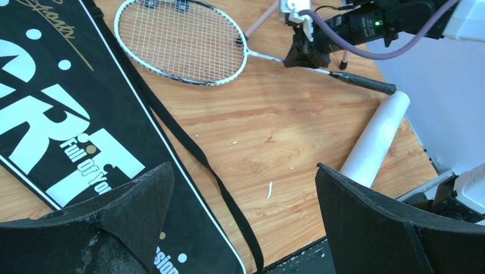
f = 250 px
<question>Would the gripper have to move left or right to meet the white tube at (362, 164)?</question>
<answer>From what I can see, right.</answer>
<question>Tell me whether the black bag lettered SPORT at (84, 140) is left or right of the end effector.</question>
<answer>From what I can see, left.</answer>
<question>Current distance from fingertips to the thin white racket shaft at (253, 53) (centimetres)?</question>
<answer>Distance is 44.1 cm.</answer>
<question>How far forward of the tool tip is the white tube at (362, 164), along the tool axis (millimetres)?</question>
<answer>The white tube at (362, 164): 192 mm.</answer>
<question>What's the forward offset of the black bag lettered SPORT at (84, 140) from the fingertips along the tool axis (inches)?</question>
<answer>Close to 4.9 in.</answer>
